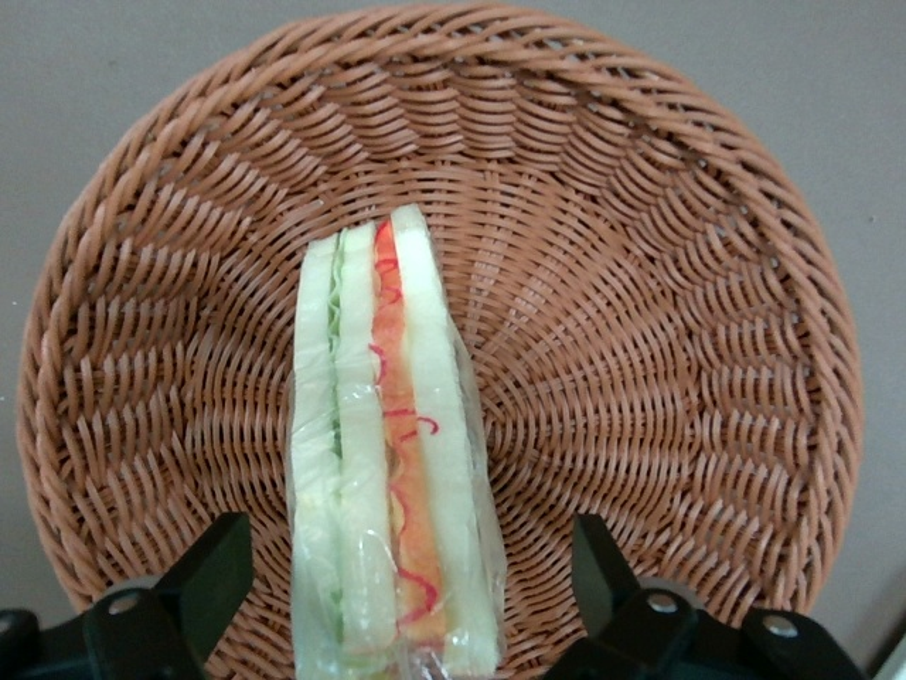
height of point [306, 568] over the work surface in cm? 11.6 cm
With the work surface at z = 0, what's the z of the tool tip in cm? 8.6 cm
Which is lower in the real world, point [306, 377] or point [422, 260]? point [422, 260]
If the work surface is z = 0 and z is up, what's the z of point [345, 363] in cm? 8.2 cm
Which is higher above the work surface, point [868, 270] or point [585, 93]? point [585, 93]
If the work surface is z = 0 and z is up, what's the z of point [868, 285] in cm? 0.0 cm
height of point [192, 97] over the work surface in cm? 5.8 cm
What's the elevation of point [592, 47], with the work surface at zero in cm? 5.9 cm
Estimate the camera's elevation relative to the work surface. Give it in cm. 23.9 cm
